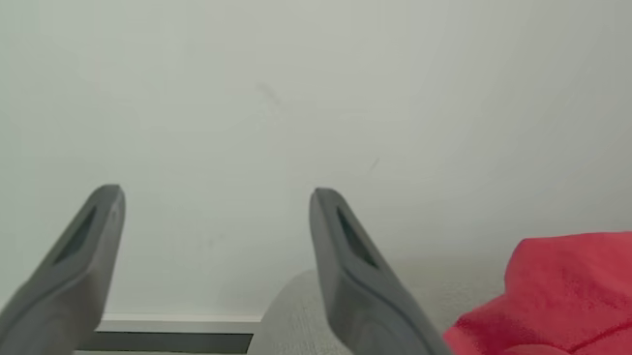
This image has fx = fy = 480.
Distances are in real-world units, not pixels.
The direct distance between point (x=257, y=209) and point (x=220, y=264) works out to 10.7 centimetres.
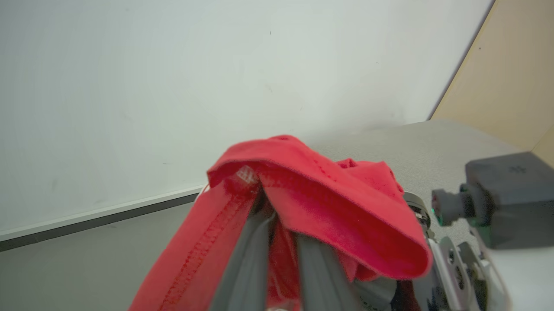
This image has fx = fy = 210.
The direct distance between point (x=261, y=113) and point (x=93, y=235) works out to 68.3 centimetres.
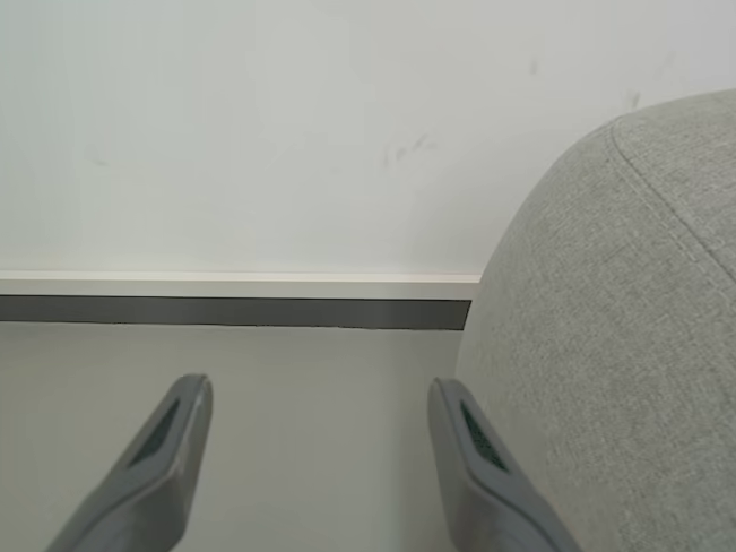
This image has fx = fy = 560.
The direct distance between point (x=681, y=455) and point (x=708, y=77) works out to 45.1 centimetres.
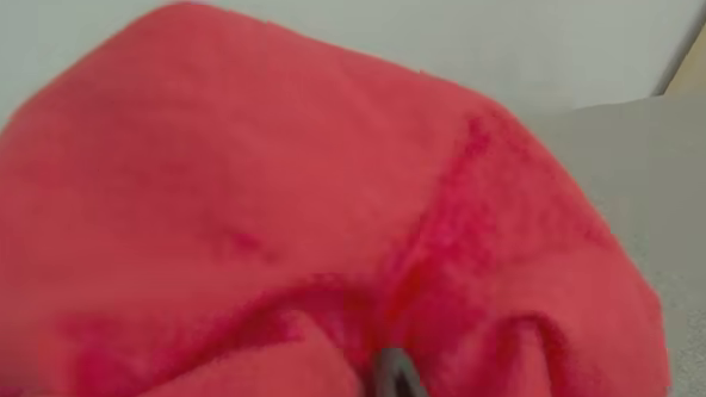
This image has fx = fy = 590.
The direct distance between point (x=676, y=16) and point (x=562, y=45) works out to 24.1 centimetres.
